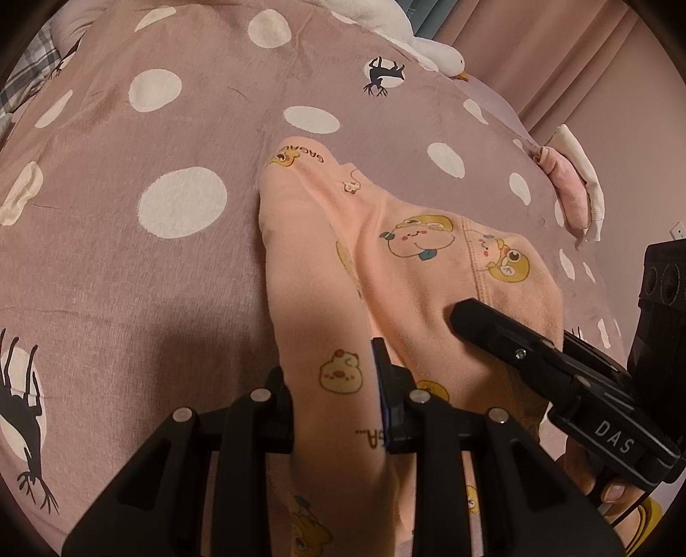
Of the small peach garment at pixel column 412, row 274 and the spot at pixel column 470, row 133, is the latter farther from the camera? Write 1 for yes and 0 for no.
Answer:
1
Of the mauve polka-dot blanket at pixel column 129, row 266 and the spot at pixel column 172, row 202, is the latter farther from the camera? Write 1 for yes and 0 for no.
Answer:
1
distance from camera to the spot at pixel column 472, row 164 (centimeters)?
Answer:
The depth is 35.7 centimeters.
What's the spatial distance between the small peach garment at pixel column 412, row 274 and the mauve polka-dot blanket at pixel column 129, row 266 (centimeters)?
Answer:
Close to 16.8 centimeters.
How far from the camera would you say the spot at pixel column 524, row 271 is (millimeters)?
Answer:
124 millimeters.
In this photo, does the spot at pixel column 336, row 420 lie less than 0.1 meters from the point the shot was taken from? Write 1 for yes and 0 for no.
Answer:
1
